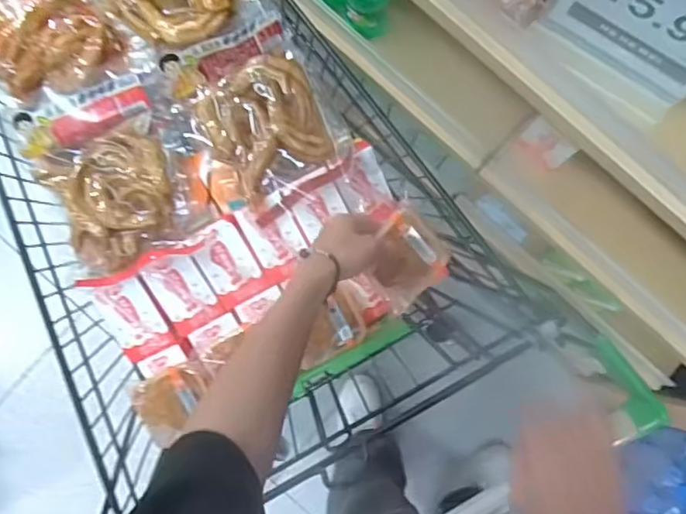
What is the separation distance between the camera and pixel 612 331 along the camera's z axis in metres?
1.00

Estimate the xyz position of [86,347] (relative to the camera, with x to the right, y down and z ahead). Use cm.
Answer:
(-29.6, 10.5, 70.5)

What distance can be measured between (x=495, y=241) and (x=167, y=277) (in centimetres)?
54.7

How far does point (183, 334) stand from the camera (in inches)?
30.54

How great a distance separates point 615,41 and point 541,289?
57.3cm

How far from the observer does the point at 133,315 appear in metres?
0.76

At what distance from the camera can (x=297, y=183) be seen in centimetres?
75.7

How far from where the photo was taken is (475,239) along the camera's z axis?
3.416ft

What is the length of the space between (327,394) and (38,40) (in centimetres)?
85.5

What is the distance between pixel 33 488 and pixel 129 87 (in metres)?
1.14

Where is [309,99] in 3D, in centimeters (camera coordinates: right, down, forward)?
(-4.1, -19.6, 76.2)

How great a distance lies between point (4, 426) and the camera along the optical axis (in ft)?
4.58

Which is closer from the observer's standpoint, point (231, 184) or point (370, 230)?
point (370, 230)

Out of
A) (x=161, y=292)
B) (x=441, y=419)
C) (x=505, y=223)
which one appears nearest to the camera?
(x=161, y=292)

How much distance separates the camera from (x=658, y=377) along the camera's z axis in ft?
3.24

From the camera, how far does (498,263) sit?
3.407 ft

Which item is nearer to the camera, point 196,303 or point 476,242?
point 196,303

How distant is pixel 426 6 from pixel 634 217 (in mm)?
459

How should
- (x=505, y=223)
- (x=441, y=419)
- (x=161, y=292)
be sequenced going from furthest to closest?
(x=441, y=419) > (x=505, y=223) > (x=161, y=292)

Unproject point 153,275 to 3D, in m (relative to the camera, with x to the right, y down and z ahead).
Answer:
(-0.233, 0.023, 0.752)

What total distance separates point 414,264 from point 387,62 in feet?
0.93

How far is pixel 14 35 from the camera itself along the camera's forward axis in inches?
28.49

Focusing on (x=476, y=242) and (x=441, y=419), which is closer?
(x=476, y=242)
